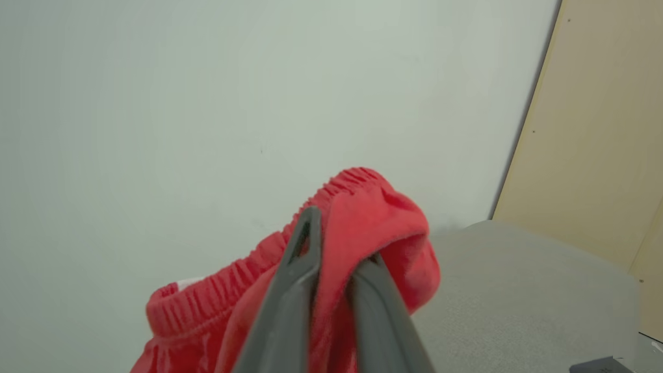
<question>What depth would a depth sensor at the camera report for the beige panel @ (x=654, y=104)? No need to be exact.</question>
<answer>The camera is 105 centimetres from the beige panel @ (x=654, y=104).</answer>
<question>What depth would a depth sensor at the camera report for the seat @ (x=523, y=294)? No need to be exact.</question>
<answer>The camera is 75 centimetres from the seat @ (x=523, y=294).</answer>
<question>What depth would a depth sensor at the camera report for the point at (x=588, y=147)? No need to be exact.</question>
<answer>The camera is 118 centimetres from the point at (x=588, y=147).</answer>
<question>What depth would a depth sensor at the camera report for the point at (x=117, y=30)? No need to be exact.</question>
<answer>The camera is 41 centimetres from the point at (x=117, y=30).</answer>
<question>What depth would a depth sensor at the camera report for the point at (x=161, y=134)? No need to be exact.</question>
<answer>The camera is 49 centimetres from the point at (x=161, y=134).</answer>
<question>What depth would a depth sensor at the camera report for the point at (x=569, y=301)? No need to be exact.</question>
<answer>The camera is 75 centimetres from the point at (x=569, y=301).</answer>
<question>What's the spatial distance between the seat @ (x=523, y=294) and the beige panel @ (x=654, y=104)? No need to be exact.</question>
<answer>Around 88 centimetres, point to point.</answer>
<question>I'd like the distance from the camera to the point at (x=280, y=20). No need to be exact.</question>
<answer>57 centimetres from the camera.</answer>
